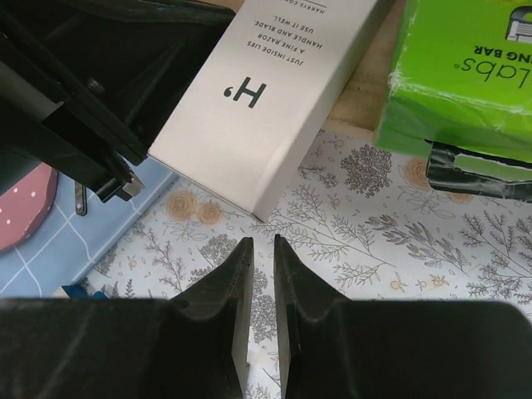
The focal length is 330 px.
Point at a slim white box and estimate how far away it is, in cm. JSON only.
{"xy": [238, 133], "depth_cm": 13.7}
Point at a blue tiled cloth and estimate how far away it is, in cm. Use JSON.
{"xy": [56, 257], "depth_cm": 42.9}
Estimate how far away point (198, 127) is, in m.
0.141
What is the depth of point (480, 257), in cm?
32.8
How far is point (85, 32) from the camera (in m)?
0.110
